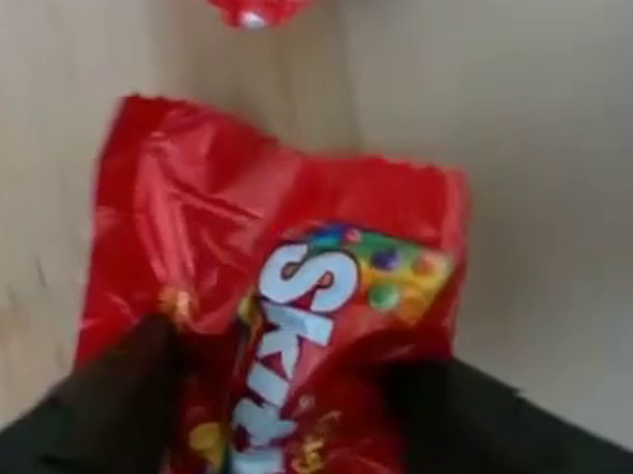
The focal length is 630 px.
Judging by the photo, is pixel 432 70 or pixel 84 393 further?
pixel 432 70

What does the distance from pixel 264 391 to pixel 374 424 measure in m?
0.018

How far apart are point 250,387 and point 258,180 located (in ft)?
0.093

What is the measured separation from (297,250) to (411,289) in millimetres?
16

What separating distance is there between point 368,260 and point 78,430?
43 millimetres

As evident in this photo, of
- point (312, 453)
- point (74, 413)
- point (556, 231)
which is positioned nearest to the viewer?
point (74, 413)

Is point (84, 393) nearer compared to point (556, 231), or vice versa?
point (84, 393)

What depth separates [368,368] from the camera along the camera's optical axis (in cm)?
8.8

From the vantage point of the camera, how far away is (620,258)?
11.5 centimetres

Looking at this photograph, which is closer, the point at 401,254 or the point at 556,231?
the point at 401,254

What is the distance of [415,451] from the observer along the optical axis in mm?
84

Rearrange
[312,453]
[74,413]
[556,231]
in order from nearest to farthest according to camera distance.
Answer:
1. [74,413]
2. [312,453]
3. [556,231]

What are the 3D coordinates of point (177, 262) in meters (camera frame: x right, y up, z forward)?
(-0.020, -0.004, 0.087)

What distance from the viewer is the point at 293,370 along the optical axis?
0.276 ft

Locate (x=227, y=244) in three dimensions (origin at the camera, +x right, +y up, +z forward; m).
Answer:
(-0.013, -0.001, 0.086)

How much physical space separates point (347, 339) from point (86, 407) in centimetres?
3.5

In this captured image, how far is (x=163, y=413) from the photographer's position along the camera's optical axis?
3.40 inches

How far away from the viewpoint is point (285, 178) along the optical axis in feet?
0.286

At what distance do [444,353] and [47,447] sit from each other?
0.054 m

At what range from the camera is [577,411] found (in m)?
0.122

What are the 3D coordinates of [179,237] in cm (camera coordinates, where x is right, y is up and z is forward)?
(-1.9, 0.0, 8.7)

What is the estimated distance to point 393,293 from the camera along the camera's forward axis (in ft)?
0.280

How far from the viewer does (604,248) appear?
0.115 m
